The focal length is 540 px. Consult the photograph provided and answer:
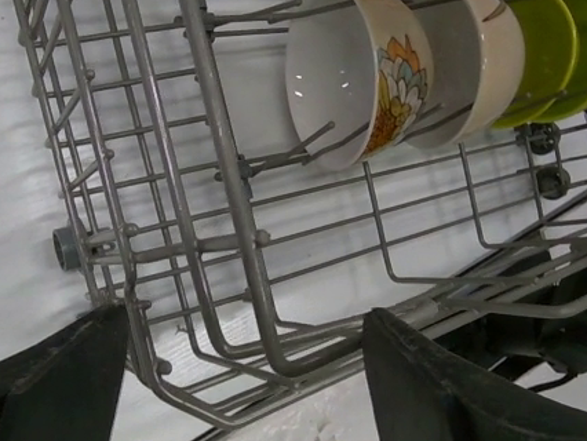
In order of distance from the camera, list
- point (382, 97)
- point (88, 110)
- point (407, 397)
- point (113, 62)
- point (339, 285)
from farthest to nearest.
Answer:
1. point (339, 285)
2. point (113, 62)
3. point (382, 97)
4. point (88, 110)
5. point (407, 397)

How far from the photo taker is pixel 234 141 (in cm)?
38.2

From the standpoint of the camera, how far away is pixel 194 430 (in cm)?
35.7

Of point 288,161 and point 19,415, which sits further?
point 288,161

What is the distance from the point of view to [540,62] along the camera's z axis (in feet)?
1.40

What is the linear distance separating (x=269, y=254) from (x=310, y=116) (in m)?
0.10

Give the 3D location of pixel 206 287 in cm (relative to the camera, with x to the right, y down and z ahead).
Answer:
(-2.8, 2.1, 16.9)

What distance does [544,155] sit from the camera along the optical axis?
0.57m

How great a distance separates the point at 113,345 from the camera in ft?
0.45

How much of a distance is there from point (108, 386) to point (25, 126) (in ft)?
0.81

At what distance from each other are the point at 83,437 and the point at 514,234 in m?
0.51

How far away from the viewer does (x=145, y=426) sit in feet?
1.12

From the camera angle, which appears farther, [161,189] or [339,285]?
[339,285]

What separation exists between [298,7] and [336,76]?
0.05m

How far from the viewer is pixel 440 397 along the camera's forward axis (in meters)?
0.09

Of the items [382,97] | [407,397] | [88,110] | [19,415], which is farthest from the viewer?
[382,97]

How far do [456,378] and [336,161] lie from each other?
0.28 m

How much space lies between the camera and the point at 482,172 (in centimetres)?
52.0

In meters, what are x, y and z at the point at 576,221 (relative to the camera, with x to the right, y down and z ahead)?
(0.289, 0.001, 0.565)

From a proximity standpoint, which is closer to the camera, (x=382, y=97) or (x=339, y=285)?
(x=382, y=97)

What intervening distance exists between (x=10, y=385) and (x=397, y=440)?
0.08 m

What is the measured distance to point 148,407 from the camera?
0.34 meters

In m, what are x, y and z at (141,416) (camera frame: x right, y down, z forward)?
(-0.100, 0.129, 0.340)
